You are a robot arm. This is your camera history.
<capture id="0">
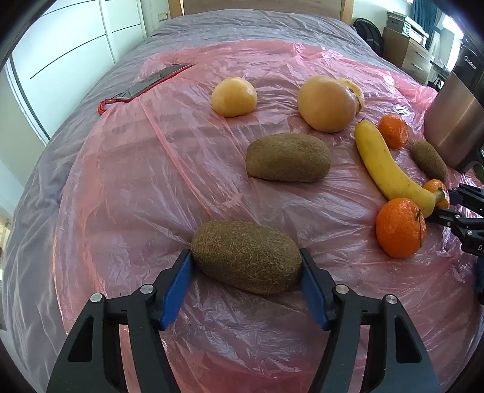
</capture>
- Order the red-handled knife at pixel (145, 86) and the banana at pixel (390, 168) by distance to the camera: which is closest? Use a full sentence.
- Comparing how far the red-handled knife at pixel (145, 86) and the banana at pixel (390, 168) are from the camera, the nearer is the banana.
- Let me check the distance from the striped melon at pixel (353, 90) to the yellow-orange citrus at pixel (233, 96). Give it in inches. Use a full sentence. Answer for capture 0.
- The 3D distance between the striped melon at pixel (353, 90) and the yellow-orange citrus at pixel (233, 96) comes to 6.5 inches.
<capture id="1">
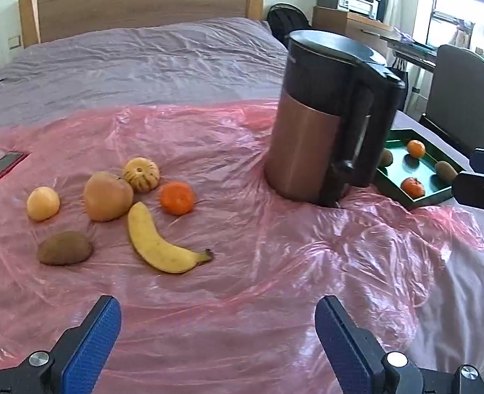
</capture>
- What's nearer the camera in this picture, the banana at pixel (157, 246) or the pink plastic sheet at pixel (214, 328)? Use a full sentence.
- In the comparison between the banana at pixel (157, 246) and the pink plastic sheet at pixel (214, 328), the closer to the camera is the pink plastic sheet.
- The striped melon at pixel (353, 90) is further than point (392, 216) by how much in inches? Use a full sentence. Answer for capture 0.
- The depth gap between point (392, 216) and the farther striped melon at pixel (353, 90) is 3.2 inches.
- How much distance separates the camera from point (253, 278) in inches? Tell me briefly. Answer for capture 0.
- Point (253, 278) has a depth from the camera of 3.7 inches.
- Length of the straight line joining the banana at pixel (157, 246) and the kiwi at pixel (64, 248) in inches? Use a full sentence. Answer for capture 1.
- Between the banana at pixel (157, 246) and the kiwi at pixel (64, 248), the distance is 4.5 inches.
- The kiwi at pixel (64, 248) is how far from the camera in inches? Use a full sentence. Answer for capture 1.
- The range from the camera to the kiwi at pixel (64, 248) is 11.3 inches.
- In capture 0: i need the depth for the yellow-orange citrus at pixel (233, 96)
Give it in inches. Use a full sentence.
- In camera coordinates, the yellow-orange citrus at pixel (233, 96) has a depth of 6.7 inches.
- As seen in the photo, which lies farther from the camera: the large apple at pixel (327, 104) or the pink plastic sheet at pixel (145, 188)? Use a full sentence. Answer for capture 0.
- Measured from the camera, the farther of the large apple at pixel (327, 104) and the pink plastic sheet at pixel (145, 188) is the large apple.
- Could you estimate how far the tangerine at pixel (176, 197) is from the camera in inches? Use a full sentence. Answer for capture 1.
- Along the camera's viewing axis, the tangerine at pixel (176, 197) is 14.5 inches out.
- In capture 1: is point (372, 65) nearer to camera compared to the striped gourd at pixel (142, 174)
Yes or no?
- Yes.
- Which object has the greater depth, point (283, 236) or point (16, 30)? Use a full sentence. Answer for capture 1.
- Of point (283, 236) and point (16, 30), the one with the larger depth is point (16, 30).
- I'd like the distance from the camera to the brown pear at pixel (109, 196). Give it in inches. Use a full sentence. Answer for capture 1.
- The brown pear at pixel (109, 196) appears at a camera distance of 13.6 inches.
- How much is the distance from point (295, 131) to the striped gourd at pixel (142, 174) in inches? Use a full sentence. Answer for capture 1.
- The striped gourd at pixel (142, 174) lies at a distance from point (295, 131) of about 8.8 inches.
